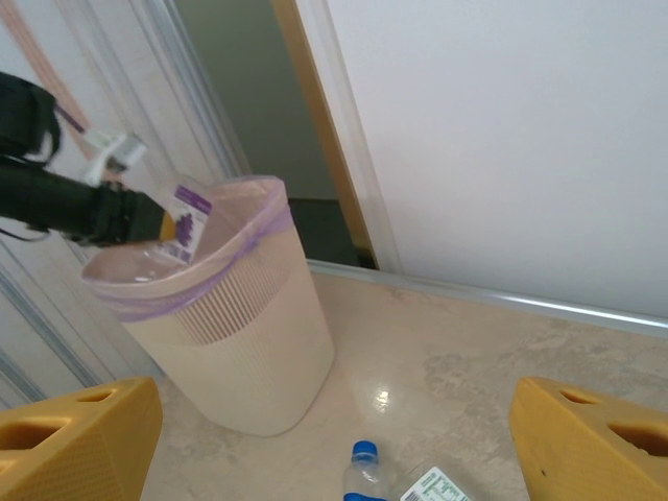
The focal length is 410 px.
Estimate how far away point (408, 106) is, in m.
0.676
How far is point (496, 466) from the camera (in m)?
0.458
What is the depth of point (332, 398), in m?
0.613
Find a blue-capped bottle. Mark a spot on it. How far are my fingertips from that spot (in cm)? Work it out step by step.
Where the fingertips would meet: at (334, 396), depth ≈ 9.4 cm
Blue-capped bottle: at (365, 479), depth ≈ 44.5 cm
Ahead = object depth - fingertip depth = 44.5 - 9.4 = 35.1 cm
Right of the fingertips ≈ 3.7 cm
Down from the fingertips ≈ 21.9 cm
Total distance = sqrt(ahead^2 + right^2 + down^2) = sqrt(35.1^2 + 3.7^2 + 21.9^2) = 41.5 cm
